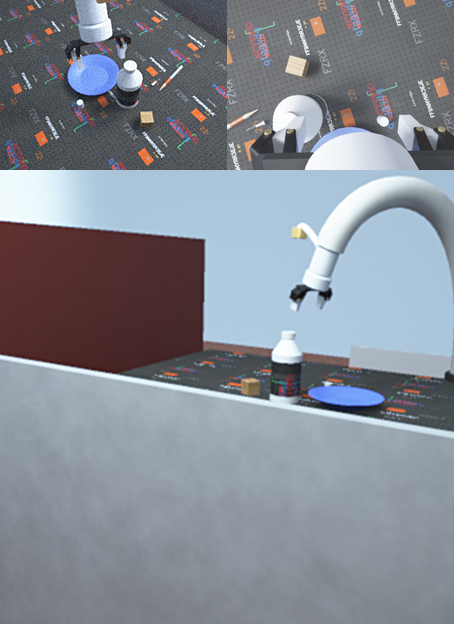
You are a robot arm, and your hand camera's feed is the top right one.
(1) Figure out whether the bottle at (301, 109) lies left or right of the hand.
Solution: left
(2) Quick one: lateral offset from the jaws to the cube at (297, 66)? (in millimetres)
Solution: 87 left
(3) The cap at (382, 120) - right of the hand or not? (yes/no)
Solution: Yes.
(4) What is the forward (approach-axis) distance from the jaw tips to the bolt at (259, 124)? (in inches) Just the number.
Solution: 6.8
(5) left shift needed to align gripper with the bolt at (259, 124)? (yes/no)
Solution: Yes.
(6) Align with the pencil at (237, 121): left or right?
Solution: left
